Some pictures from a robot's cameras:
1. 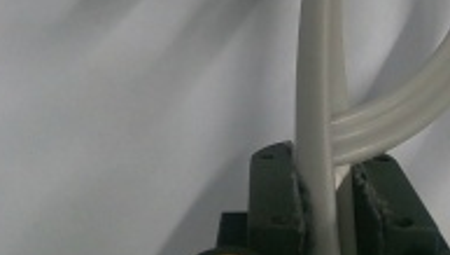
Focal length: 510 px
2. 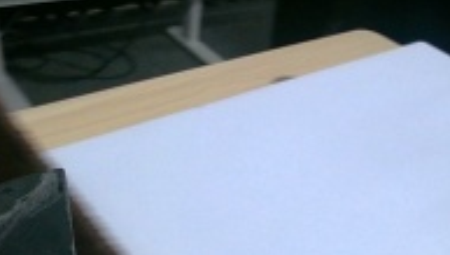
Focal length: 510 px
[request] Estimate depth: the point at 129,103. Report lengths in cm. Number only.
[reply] 56.3
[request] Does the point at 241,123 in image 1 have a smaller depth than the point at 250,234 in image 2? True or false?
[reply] true
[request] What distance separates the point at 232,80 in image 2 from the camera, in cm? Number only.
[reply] 62.9
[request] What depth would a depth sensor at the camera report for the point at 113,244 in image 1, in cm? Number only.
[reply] 11.4
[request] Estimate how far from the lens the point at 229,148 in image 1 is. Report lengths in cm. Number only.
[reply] 12.5
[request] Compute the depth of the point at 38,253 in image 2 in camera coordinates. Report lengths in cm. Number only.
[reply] 7.8
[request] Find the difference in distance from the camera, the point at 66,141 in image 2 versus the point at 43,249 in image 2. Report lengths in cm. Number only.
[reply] 41.7
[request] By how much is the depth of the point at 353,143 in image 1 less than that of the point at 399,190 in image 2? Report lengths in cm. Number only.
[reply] 36.0
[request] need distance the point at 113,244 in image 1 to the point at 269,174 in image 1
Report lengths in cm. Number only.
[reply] 4.6
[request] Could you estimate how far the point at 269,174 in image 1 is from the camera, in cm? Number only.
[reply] 8.8
